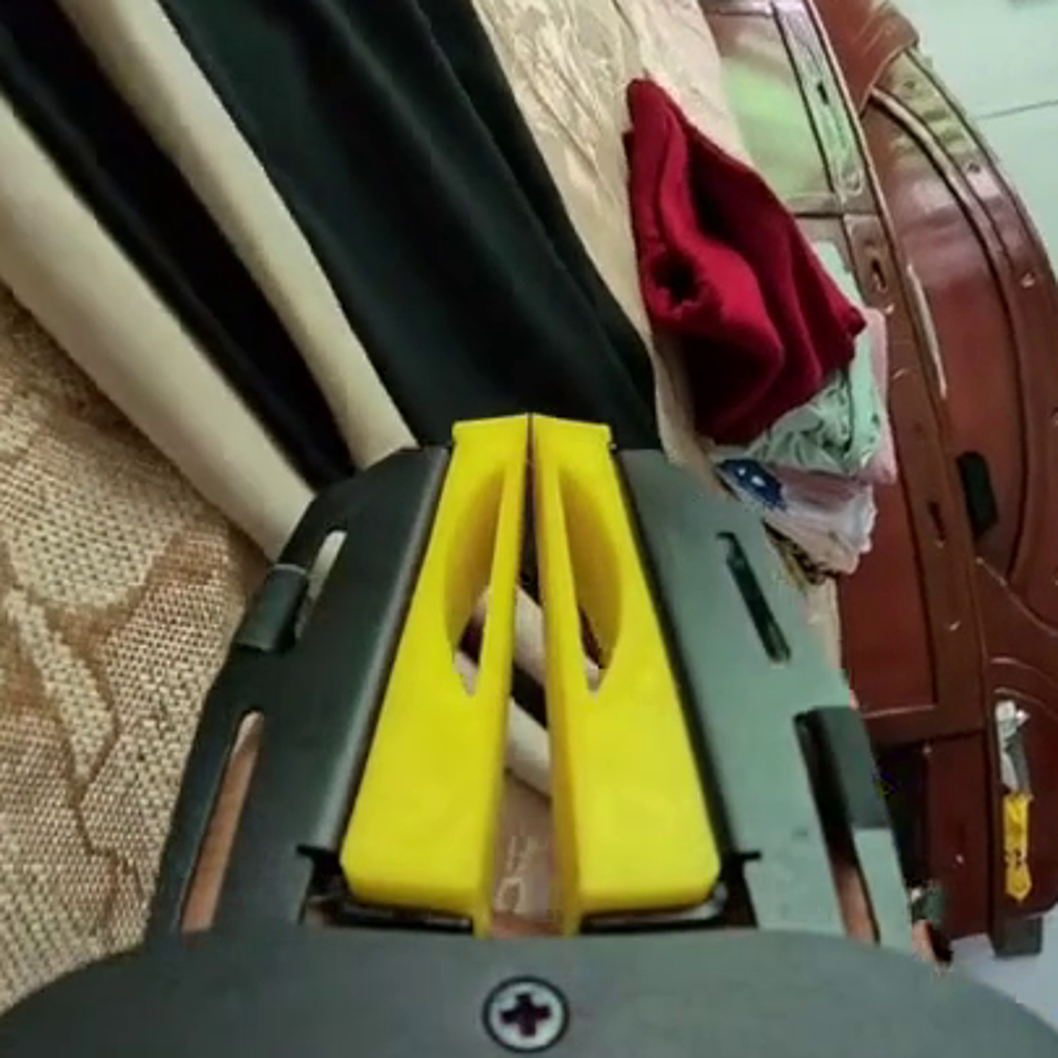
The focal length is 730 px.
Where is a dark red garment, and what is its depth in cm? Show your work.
Position in the image: (701, 205)
Edge pixels: (627, 156), (803, 403)
Size in the image = sqrt((803 - 627)^2 + (403 - 156)^2) = 303 px
Actual size ≈ 32.4 cm
Distance = focal length * actual size / size in the image = 730 * 32.4 / 303 = 78.1 cm
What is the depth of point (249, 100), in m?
0.191
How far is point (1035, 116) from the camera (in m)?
1.533
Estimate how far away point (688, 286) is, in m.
0.644
